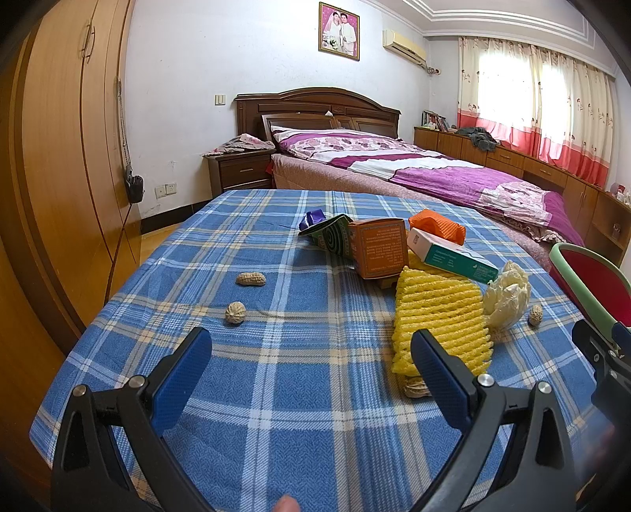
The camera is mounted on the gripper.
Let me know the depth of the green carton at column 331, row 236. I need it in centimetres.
26.4 cm
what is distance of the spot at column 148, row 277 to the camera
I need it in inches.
8.7 in
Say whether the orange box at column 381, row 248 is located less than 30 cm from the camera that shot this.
Yes
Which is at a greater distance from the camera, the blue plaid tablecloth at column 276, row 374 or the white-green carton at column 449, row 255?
The white-green carton
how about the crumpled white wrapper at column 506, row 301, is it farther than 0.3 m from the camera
No
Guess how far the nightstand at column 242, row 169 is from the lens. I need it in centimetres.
158.6 cm
